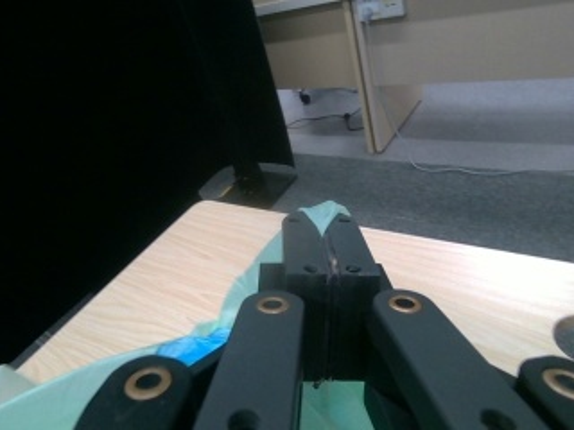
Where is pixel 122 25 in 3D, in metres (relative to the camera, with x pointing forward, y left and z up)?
(1.249, 0.534, 0.616)

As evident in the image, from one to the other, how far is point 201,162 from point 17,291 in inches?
31.73

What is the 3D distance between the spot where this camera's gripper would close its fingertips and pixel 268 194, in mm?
1610

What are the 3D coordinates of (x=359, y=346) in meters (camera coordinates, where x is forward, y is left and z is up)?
(0.082, -0.015, -0.028)

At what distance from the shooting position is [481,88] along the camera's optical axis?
2049 millimetres

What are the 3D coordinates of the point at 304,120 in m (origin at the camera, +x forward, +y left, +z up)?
(2.304, -0.099, 0.555)

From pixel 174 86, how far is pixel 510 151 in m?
1.339

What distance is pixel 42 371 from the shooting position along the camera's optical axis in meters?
0.459

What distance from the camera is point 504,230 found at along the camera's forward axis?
4.123 ft

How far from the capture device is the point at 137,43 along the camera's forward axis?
4.266 ft

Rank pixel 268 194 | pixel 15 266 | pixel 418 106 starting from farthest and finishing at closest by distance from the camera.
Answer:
1. pixel 418 106
2. pixel 268 194
3. pixel 15 266

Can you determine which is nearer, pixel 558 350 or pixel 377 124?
pixel 558 350

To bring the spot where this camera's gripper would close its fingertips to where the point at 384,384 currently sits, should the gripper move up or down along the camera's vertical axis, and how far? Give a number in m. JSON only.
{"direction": "down", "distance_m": 0.025}

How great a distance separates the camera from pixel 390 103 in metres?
1.813

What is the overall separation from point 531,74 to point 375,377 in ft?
5.195

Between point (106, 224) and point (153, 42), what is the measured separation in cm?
66.1

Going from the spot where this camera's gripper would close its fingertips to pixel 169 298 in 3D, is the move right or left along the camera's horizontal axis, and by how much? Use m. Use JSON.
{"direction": "left", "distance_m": 0.158}

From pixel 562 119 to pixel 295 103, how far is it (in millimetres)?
1453

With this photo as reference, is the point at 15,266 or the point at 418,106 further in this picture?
the point at 418,106

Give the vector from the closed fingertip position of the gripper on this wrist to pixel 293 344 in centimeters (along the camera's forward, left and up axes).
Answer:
(-5.2, 0.6, -1.4)

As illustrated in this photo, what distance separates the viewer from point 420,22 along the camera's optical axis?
4.553 feet

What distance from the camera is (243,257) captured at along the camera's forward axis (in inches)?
20.62

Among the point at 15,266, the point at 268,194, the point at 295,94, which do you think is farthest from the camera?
the point at 295,94

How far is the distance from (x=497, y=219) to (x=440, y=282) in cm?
104.8

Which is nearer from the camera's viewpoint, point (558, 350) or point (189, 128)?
point (558, 350)

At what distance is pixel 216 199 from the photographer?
5.786 feet

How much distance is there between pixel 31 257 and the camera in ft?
3.861
